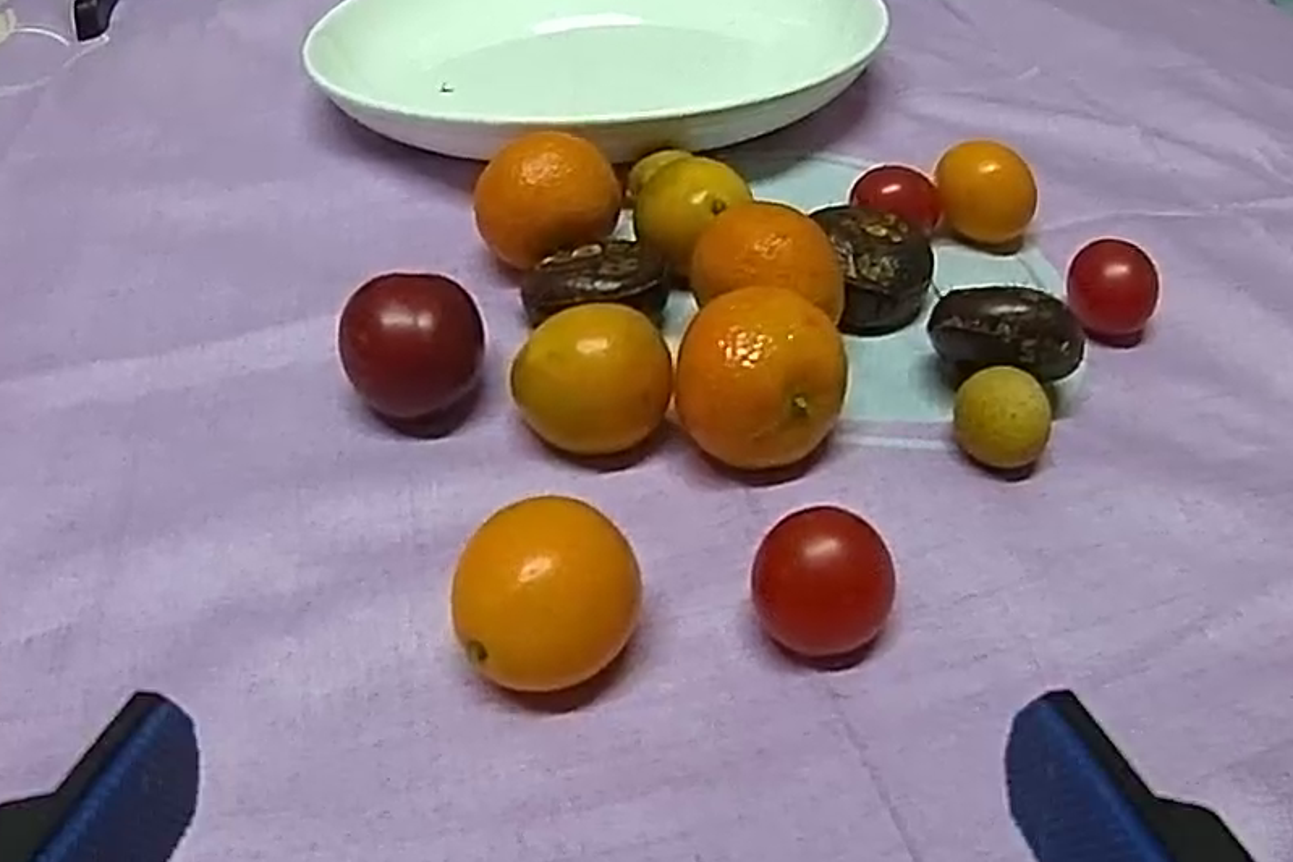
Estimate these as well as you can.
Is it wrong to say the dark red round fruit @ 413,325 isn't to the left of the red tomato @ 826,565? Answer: yes
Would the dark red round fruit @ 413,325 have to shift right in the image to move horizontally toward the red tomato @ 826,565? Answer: yes
